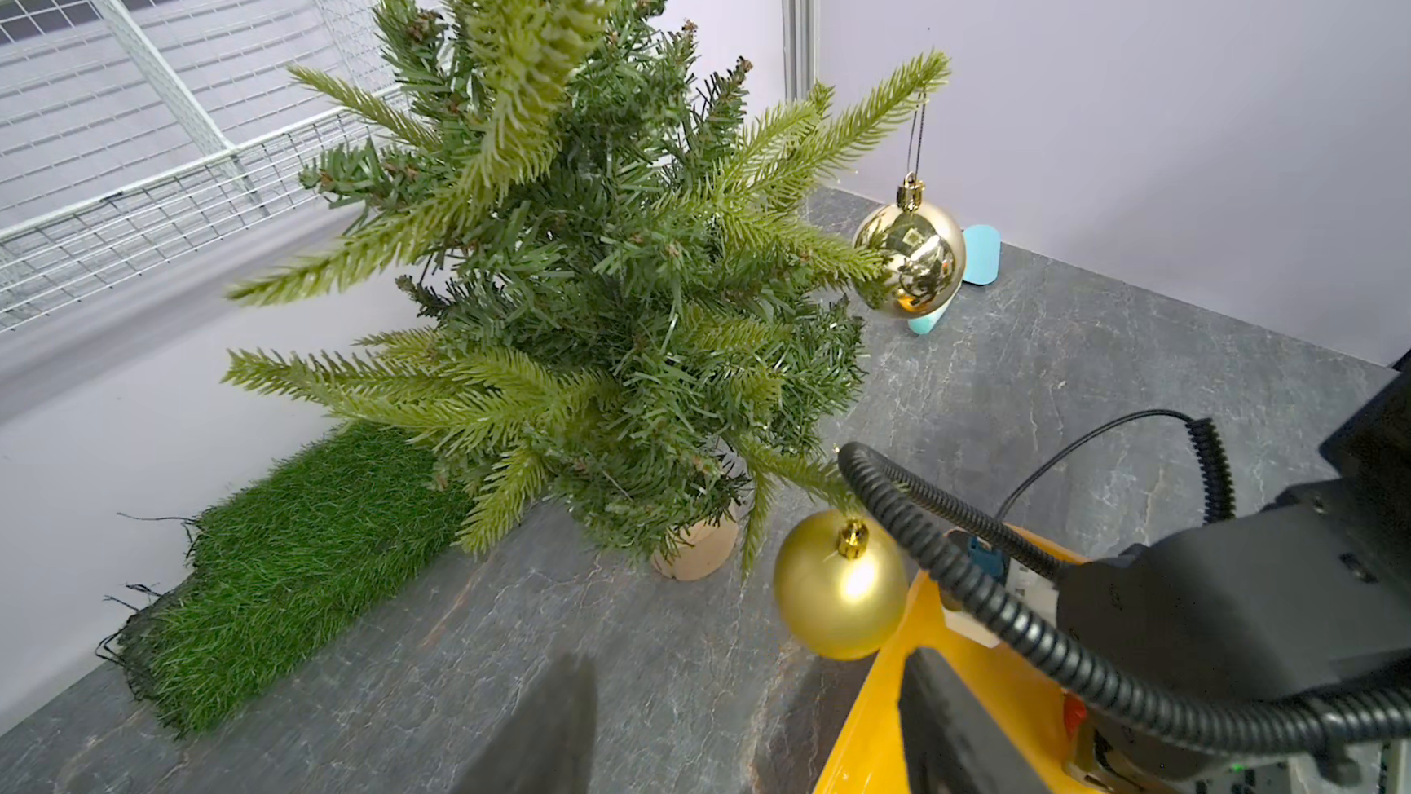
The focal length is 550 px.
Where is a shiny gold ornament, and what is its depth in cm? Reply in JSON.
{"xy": [910, 227], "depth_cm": 27.1}
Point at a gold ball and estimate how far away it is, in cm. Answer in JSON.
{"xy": [839, 577], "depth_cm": 22.6}
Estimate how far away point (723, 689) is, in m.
0.373
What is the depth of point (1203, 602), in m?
0.143
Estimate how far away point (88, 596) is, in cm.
43.0
